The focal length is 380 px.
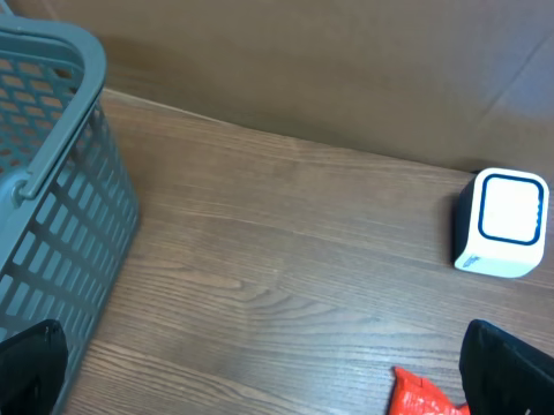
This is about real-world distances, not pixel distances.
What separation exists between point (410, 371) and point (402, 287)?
10.6 centimetres

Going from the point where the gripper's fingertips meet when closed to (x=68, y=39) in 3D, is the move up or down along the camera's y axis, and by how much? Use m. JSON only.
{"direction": "up", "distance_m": 0.183}

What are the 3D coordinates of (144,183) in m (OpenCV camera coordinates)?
(-0.209, -0.037, 0.582)

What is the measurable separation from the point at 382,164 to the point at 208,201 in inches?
11.11

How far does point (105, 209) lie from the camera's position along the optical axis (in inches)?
16.34

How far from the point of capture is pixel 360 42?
457mm

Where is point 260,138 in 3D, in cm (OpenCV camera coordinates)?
(-2.9, -11.4, 62.5)

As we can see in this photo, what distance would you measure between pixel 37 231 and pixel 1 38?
0.20 meters

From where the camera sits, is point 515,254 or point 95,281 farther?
point 515,254

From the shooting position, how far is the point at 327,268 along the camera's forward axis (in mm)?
528

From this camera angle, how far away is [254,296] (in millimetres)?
507

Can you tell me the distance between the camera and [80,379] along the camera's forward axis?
45.4 centimetres

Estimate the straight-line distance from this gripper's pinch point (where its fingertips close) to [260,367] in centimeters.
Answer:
40.8

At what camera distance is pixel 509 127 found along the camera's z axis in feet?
1.67

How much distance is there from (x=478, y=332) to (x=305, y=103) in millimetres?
523

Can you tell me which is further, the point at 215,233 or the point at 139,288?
the point at 215,233

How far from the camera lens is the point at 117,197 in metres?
0.44

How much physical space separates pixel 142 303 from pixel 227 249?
13.7 cm

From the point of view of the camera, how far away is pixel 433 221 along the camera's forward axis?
0.56m

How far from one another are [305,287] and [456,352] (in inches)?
8.08

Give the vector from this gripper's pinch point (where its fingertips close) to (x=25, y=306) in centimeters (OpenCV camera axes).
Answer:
(-20.8, 5.0, 21.1)

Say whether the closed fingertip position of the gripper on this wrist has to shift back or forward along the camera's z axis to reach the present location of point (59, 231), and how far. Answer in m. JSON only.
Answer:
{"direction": "forward", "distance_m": 0.230}

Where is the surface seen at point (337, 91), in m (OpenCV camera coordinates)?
(0.085, -0.165, 0.537)

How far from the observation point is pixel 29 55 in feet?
1.16

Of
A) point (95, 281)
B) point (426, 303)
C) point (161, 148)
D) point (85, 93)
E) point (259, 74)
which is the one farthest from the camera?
point (161, 148)

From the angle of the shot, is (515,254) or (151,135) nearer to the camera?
(515,254)

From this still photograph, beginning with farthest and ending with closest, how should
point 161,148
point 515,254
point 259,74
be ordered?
1. point 161,148
2. point 259,74
3. point 515,254
